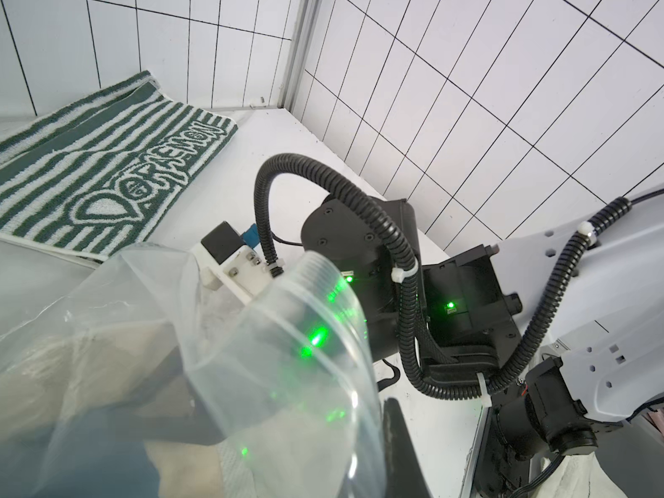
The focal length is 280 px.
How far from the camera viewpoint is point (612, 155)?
40.1cm

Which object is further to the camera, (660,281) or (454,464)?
(454,464)

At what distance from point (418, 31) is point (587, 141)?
351 millimetres

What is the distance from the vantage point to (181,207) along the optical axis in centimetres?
42.6

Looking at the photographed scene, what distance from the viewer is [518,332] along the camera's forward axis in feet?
0.51

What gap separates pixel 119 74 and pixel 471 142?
0.59m

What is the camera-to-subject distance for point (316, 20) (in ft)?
2.06

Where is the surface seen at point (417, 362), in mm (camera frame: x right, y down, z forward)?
(56, 68, 174)

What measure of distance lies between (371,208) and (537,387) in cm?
34.5

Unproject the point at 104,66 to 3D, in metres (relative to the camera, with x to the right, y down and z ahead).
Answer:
(-0.322, -0.246, 0.462)

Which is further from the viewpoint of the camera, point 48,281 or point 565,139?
point 565,139

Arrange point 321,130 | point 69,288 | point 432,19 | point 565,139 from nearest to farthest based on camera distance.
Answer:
point 69,288 < point 565,139 < point 432,19 < point 321,130

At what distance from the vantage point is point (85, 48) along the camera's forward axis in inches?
17.15

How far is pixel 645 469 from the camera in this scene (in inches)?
16.41

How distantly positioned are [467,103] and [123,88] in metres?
0.57

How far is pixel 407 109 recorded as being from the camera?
0.58 m

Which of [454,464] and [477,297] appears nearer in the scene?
[477,297]

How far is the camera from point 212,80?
1.921 feet

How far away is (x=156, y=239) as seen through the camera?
0.38 m

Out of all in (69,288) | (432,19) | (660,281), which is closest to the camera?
(660,281)

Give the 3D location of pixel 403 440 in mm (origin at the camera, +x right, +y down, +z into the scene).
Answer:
(19, 46, 70)

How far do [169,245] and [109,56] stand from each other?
0.956 feet

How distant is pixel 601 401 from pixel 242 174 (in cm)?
56.1
